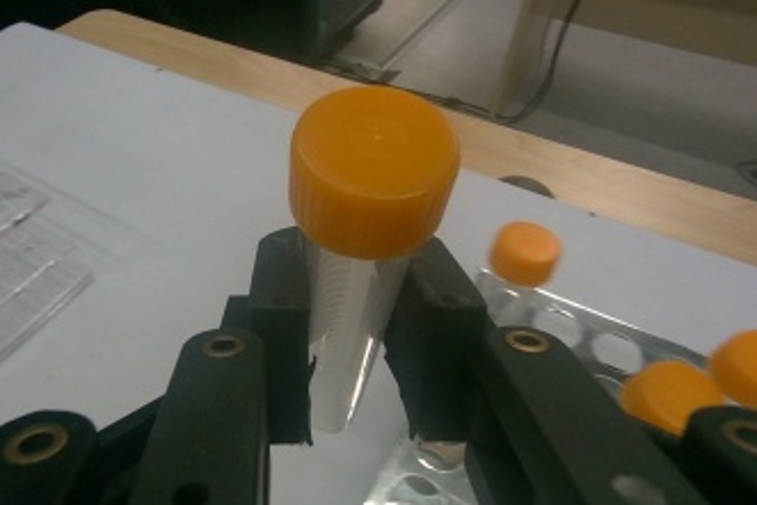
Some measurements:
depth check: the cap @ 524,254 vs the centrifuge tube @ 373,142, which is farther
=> the cap
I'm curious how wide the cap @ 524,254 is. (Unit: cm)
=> about 2.0cm
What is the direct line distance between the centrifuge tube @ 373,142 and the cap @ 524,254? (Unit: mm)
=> about 117mm
